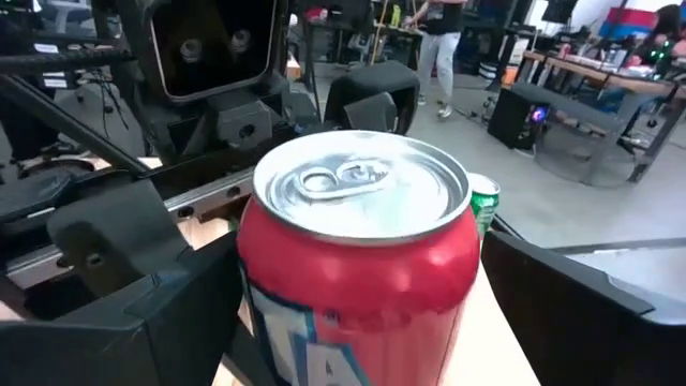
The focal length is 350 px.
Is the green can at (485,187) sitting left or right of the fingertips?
My answer: right.
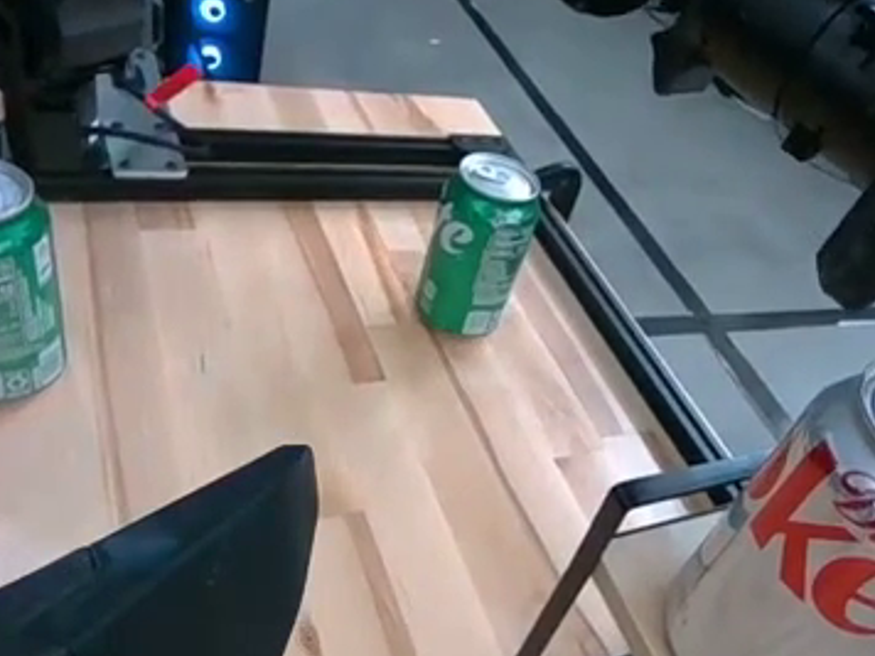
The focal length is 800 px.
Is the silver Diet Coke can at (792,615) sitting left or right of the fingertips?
My answer: right.
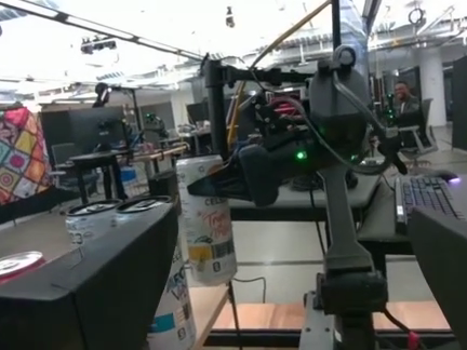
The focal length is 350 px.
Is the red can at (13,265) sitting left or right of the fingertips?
My answer: left.
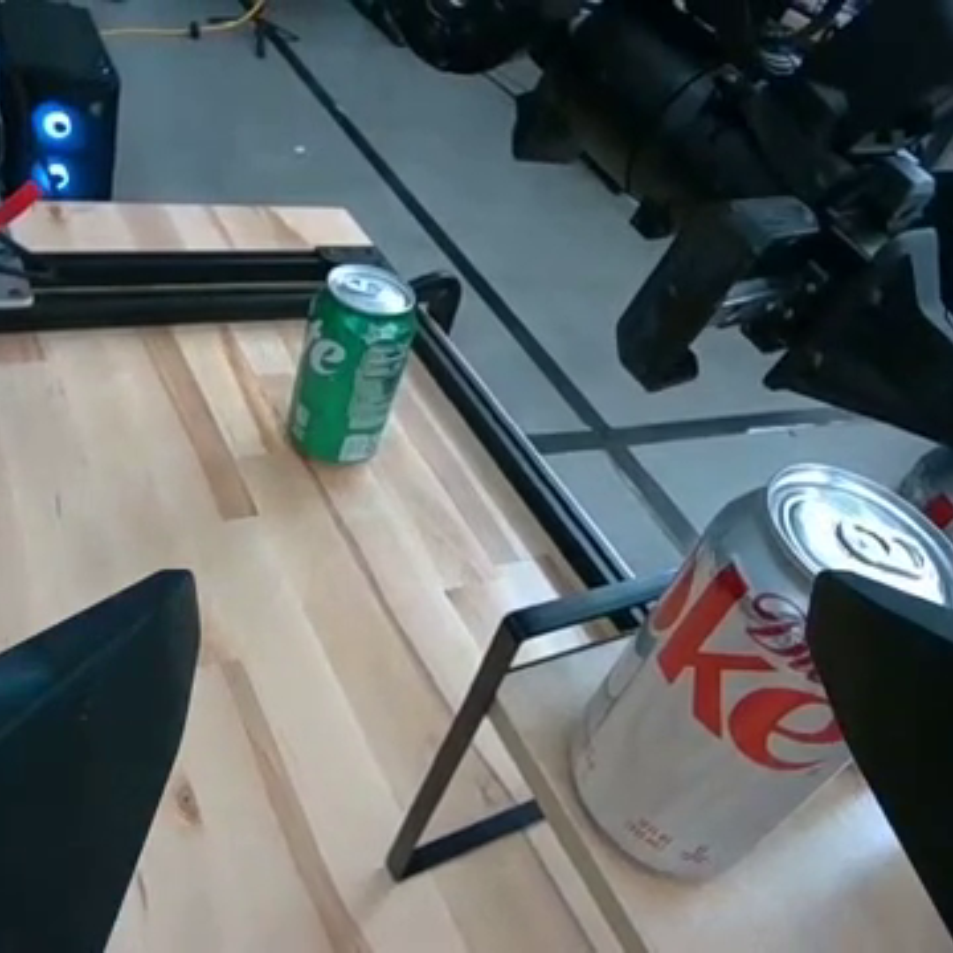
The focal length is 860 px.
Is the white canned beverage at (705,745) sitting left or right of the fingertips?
My answer: right.
